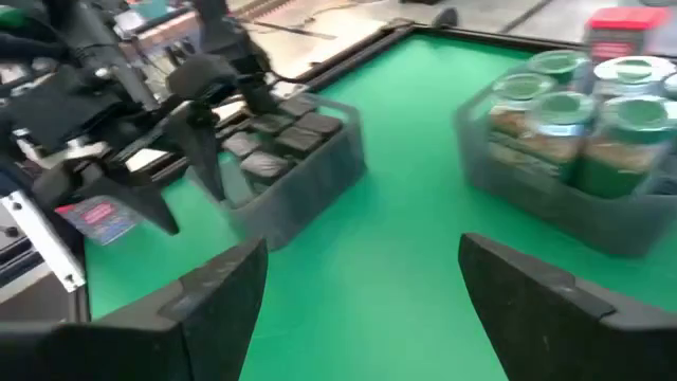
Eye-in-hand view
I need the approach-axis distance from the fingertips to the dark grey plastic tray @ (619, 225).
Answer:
Along the gripper's pointing direction, the dark grey plastic tray @ (619, 225) lies ahead of the fingertips by 5.6 in.
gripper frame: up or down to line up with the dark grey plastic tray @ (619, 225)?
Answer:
In the gripper's own frame, the vertical direction toward the dark grey plastic tray @ (619, 225) is down.
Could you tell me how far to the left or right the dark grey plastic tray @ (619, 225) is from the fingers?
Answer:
In the left-right direction, the dark grey plastic tray @ (619, 225) is displaced from the claw by 8.2 in to the right.
